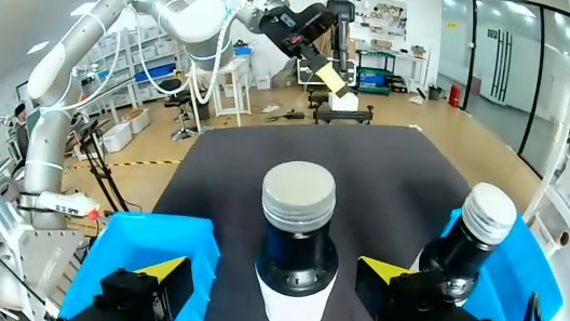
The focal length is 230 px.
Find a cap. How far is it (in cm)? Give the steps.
Location: (298, 187)
Opposite edges: (262, 196), (335, 196)
Span in pixels = 335 - 262 = 73 px
True span ≈ 3.7 cm
Distance from the camera = focal length * true span / span in pixels = 230 * 3.7 / 73 = 11.7 cm
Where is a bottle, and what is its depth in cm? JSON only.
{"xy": [298, 257], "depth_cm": 12.9}
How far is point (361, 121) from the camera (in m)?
2.434
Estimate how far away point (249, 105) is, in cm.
306.5
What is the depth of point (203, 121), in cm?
267.6
